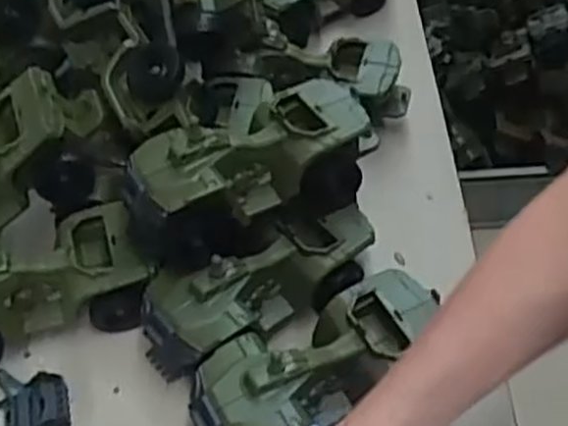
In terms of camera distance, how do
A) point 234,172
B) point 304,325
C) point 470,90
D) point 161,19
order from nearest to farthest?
point 234,172 < point 304,325 < point 161,19 < point 470,90

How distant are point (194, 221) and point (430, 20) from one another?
1.026 meters

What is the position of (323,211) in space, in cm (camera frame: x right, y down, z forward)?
(3.0, -0.1, 58.8)

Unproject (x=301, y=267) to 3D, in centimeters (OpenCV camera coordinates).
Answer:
(1.3, 4.0, 56.8)

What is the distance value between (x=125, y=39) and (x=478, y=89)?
2.955 ft

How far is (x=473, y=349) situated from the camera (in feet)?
1.284

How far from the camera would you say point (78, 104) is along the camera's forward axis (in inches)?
23.06

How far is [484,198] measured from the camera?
1436mm

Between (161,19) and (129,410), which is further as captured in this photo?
(161,19)

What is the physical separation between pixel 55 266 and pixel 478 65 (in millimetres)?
1028

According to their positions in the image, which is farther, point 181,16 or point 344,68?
point 344,68

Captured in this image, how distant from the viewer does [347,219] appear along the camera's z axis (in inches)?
23.01

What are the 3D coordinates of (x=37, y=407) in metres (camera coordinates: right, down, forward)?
(-0.178, 0.141, 0.555)

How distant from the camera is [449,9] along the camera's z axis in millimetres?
1466

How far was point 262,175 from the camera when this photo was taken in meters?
0.567

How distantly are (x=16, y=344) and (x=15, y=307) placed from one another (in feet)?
0.098

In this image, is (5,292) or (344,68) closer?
(5,292)

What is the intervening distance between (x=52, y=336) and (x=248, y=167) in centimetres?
19.9

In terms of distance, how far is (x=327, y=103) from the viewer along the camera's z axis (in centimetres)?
57.7

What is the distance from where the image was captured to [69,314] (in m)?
0.570

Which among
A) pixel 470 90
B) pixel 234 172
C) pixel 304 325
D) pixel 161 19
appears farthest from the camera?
pixel 470 90

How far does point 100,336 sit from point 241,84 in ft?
0.831

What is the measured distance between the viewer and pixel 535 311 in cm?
38.8
